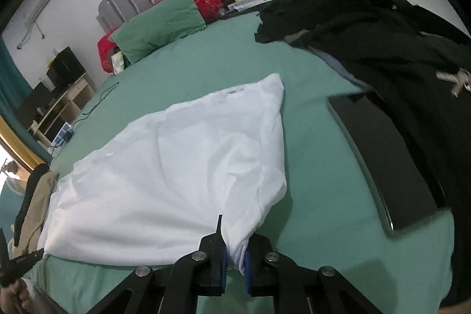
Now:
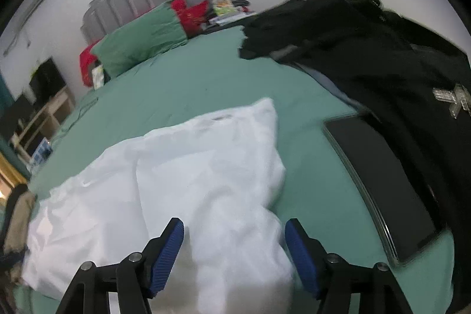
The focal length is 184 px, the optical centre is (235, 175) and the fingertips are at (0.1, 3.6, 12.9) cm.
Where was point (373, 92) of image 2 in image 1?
[378, 73]
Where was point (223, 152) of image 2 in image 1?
[235, 119]
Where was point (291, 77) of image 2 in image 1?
[302, 59]
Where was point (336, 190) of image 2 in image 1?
[335, 157]
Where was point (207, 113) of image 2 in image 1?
[224, 89]
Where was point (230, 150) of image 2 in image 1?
[241, 117]
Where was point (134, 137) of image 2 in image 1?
[156, 112]
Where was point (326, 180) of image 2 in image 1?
[326, 147]
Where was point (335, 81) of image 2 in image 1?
[343, 62]
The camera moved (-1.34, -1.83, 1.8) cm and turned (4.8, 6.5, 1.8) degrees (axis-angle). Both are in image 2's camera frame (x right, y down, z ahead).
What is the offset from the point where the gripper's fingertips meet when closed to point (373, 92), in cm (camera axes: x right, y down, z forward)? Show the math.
In image 1: (378, 73)
Lens distortion: too large to triangulate
Depth ≈ 16.0 cm
Right of the camera ≈ 17.0 cm
Down from the camera ≈ -10.2 cm
From the fingertips = (right, down, depth) - fingertips = (17.0, -10.2, 16.0) - (0.1, 3.6, 12.9) = (16.9, -13.8, 3.1) cm
Between the fingers? no
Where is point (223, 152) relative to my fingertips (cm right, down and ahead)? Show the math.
In image 1: (235, 119)
Lens distortion: too large to triangulate
Depth ≈ 17.7 cm
Right of the camera = (x - centre x) · depth / focal length = (223 - 235) · 17.7 / 184 = -1.2 cm
Down from the camera = (y - centre y) · depth / focal length = (152 - 175) · 17.7 / 184 = -2.2 cm
From the fingertips = (right, down, depth) - fingertips = (-1.2, -2.2, 17.7) - (0.1, 3.6, 12.9) = (-1.3, -5.8, 4.8) cm
Between the fingers? no
